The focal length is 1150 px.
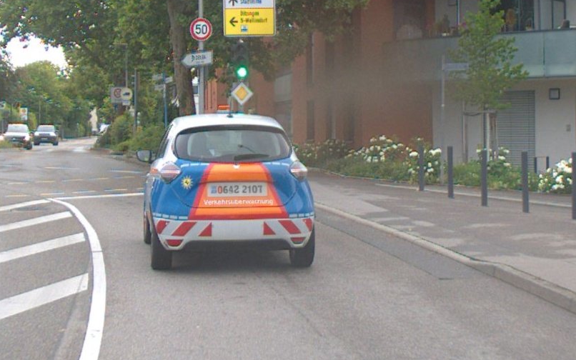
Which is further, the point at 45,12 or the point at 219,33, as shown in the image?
the point at 45,12

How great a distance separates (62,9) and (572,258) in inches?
1953

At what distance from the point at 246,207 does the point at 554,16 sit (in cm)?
2400

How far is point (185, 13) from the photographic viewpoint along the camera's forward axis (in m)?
36.2

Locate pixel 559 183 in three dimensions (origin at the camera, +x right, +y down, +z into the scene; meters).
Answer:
(5.68, 0.07, 24.25)

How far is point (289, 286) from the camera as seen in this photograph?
10.8m

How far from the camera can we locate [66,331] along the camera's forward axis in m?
8.49

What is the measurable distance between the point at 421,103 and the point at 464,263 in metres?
24.7

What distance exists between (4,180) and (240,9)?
722 cm

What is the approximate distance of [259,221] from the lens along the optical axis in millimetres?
11147

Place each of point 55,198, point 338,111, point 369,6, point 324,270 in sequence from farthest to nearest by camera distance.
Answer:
point 338,111, point 369,6, point 55,198, point 324,270

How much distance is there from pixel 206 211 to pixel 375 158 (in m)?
18.7

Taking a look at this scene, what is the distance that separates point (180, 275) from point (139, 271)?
60 centimetres

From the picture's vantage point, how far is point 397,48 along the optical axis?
35.6 m

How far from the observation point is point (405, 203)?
1931 cm

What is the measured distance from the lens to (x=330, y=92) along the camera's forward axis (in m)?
41.9

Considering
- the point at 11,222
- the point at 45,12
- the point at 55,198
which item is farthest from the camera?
the point at 45,12

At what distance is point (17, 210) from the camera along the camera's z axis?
66.8ft

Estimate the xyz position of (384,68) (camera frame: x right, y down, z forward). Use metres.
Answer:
(3.05, -3.38, 36.48)

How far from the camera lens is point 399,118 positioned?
1442 inches

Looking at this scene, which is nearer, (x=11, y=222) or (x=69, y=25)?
(x=11, y=222)

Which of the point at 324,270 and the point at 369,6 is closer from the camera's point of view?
the point at 324,270

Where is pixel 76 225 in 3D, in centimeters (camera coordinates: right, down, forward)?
(-314, 64, 1717)
